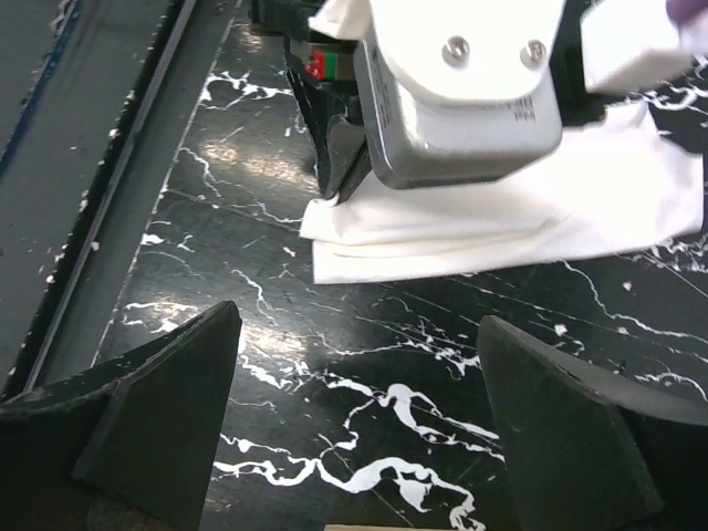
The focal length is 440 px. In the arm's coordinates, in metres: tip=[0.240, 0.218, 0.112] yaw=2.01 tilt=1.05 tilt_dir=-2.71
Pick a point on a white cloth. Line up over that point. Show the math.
White cloth: pixel (617, 188)
Going straight down, the gripper lands at: (353, 336)
Gap right in the picture ≈ 0.161 m
Gap up in the picture ≈ 0.087 m
Picture right, in the arm's axes = (cos(yaw), sin(yaw)) = (cos(2.01), sin(2.01)) = (-0.425, 0.905)
Picture up, in the arm's axes = (-sin(yaw), cos(yaw)) = (-0.905, -0.425)
Move = gap right × picture right + gap up × picture up = 0.161 × (-0.425, 0.905) + 0.087 × (-0.905, -0.425) = (-0.147, 0.109) m
Goal = tip + move = (0.240, 0.218) + (-0.147, 0.109) = (0.093, 0.327) m
Length of the move = √((-0.147)² + 0.109²) = 0.183 m
Lined up already (within 0.02 m)? 0.183 ≥ 0.02, so no
